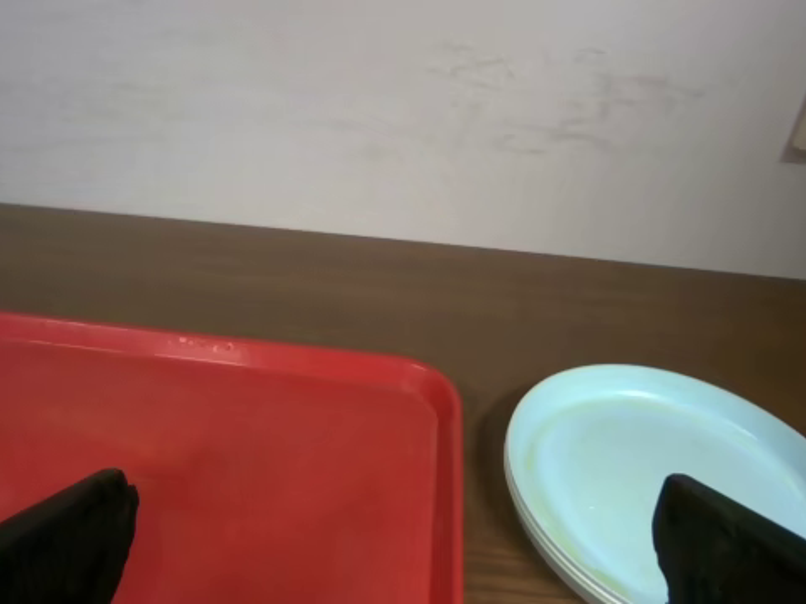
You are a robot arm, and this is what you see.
whats the distance gripper tips -> the white plate at (618, 426)
A) 0.307 m B) 0.667 m C) 1.451 m D) 3.157 m
Answer: A)
